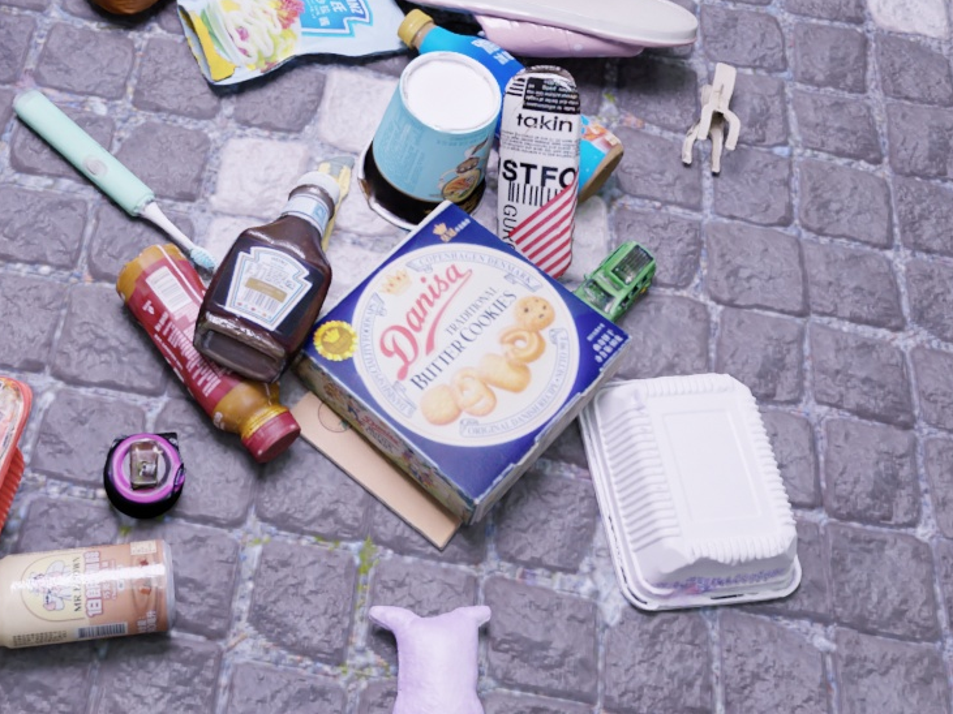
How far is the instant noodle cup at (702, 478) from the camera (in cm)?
86.4
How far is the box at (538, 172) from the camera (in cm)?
93.7
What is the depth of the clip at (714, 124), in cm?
103.3
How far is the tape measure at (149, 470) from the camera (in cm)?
82.9
